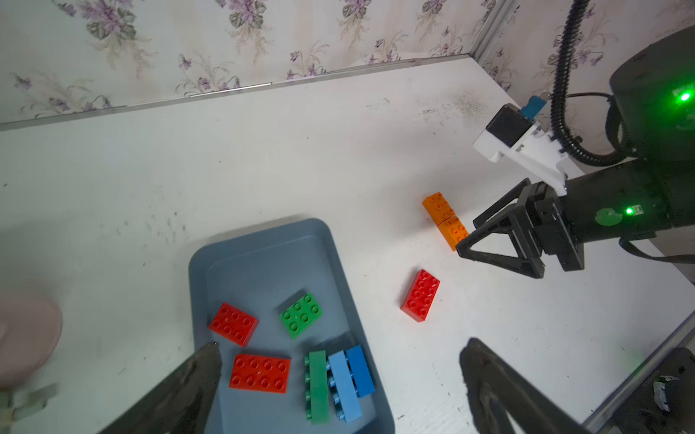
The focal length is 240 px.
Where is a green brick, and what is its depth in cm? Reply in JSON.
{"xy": [305, 311], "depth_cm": 31.3}
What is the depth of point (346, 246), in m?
0.388
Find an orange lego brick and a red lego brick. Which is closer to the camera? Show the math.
Orange lego brick: pixel (435, 204), depth ≈ 43.0 cm
Red lego brick: pixel (259, 373), depth ≈ 27.6 cm
Compare the depths: 27.6 < 43.0
Closer: red lego brick
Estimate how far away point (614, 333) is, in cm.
39.0
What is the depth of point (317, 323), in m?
0.329
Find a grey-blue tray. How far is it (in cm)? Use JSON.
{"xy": [259, 270], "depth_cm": 34.9}
